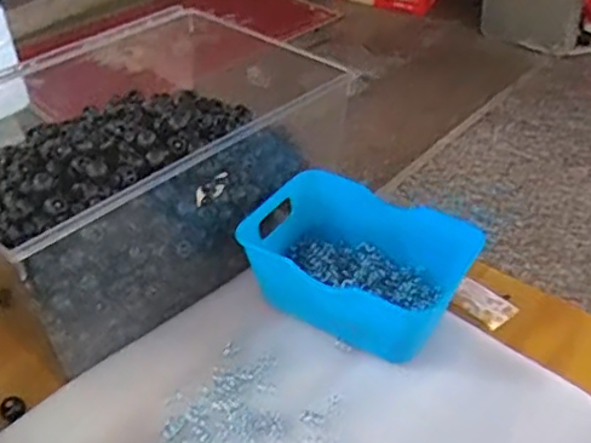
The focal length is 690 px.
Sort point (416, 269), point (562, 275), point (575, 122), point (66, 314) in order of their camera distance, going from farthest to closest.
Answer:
point (575, 122), point (562, 275), point (416, 269), point (66, 314)

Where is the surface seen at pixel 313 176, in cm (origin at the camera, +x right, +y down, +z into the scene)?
(1.3, -3.5, 53.4)

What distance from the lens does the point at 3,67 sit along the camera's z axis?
1.538 m

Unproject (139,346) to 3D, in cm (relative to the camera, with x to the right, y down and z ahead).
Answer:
(-11.1, 9.0, 49.4)

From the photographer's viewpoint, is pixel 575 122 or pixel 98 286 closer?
pixel 98 286

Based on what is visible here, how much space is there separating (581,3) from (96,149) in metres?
1.957

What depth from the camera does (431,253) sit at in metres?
0.520

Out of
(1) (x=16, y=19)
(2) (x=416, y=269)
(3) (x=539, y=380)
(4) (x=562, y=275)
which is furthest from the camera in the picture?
(1) (x=16, y=19)

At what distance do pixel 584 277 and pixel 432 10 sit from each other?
135.5 centimetres

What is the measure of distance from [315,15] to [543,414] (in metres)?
2.157

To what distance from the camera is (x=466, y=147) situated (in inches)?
64.68

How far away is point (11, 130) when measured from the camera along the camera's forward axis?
1.732 meters

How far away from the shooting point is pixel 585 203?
4.795 ft

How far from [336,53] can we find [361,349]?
6.109 feet

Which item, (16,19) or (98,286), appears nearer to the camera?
(98,286)

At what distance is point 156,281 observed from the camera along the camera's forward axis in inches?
18.96

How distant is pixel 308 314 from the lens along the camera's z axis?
50.5cm

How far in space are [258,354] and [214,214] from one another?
10.3 centimetres

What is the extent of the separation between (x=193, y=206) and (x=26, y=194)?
11.1 centimetres

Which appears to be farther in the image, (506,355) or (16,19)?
(16,19)

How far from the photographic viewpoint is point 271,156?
57.9cm

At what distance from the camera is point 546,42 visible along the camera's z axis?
6.818ft

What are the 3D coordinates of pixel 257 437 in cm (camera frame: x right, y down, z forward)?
(-2.4, 13.4, 42.8)
